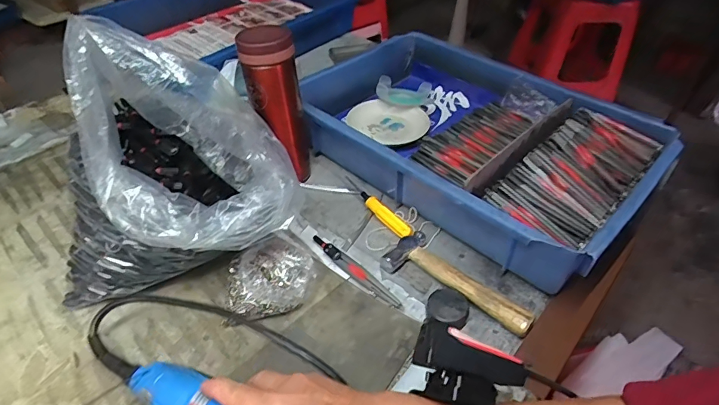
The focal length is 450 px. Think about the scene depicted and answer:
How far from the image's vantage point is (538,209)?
494 mm

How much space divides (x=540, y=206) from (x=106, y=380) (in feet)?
1.497

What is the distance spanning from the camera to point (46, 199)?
565 mm

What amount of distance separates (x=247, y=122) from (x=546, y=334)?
34.3 centimetres

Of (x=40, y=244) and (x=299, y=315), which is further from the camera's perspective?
(x=40, y=244)

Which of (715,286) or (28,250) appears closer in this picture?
(28,250)

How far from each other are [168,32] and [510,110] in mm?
669

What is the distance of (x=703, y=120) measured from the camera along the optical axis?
1795 millimetres

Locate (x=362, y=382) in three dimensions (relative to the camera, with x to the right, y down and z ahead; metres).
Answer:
(0.002, 0.159, 0.401)

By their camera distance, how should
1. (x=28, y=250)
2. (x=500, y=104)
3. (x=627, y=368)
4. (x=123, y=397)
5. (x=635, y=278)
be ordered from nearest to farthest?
1. (x=123, y=397)
2. (x=28, y=250)
3. (x=500, y=104)
4. (x=627, y=368)
5. (x=635, y=278)

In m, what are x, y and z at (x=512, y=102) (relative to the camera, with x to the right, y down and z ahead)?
(0.224, -0.146, 0.664)

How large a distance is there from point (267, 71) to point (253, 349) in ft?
0.934

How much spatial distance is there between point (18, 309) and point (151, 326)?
0.137 meters

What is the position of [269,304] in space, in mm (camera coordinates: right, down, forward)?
(-86, 97, 435)

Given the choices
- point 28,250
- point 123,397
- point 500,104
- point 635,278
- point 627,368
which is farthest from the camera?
point 635,278

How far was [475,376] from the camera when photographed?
30.0 cm

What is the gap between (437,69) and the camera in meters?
0.771

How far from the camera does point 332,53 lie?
34.63 inches

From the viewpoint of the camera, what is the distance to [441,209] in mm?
504

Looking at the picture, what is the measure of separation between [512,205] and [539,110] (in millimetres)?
226

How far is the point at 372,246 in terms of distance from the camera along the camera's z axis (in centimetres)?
51.8

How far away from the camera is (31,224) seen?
53.2 cm

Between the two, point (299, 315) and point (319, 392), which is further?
point (299, 315)
